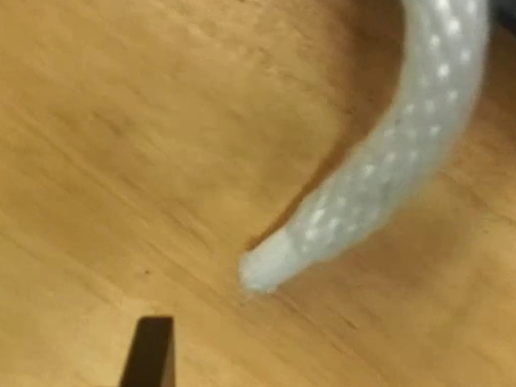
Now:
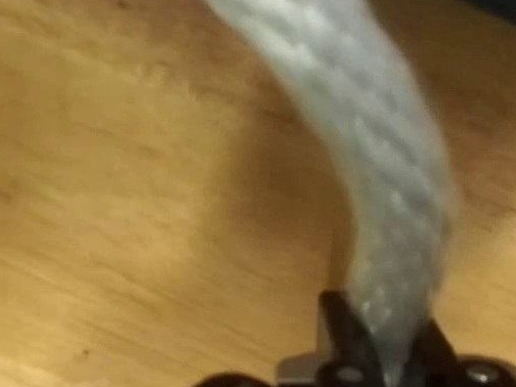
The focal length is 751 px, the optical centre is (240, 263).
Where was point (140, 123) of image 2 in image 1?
[234, 93]
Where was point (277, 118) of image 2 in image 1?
[339, 109]
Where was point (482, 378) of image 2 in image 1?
on the gripper
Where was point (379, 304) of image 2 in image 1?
moved
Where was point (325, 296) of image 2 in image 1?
moved
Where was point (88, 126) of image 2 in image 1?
[194, 87]
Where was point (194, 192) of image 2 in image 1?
[263, 156]
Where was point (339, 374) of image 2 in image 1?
on the gripper
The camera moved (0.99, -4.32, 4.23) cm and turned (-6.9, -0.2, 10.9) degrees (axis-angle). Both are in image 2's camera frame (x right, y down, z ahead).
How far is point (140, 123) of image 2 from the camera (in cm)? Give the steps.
Same point in image 1: (234, 93)
Lens distortion: small
Corrected for the turn = (234, 93) rotated by (6.9, 0.2, -10.9) degrees = (194, 0)
Disparity in y = 0 - 123 = -123 px
Pixels from centre = 0 - 263 = -263 px
Depth = (focal length * move down - pixels from centre * move ahead) / disparity = (751 * (-4.32) - (-263) * 4.23) / (-123) = (-3244.32 - (-1112.49)) / (-123) = -2131.83 / (-123) = 17.3 cm
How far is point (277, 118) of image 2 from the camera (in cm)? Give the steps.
Same point in image 1: (339, 109)
Lens distortion: small
Corrected for the turn = (339, 109) rotated by (6.9, 0.2, -10.9) degrees = (304, -5)
Disparity in y = -5 - 118 = -123 px
Pixels from centre = -5 - 263 = -268 px
Depth = (focal length * move down - pixels from centre * move ahead) / disparity = (751 * (-4.32) - (-268) * 4.23) / (-123) = (-3244.32 - (-1133.64)) / (-123) = -2110.68 / (-123) = 17.2 cm
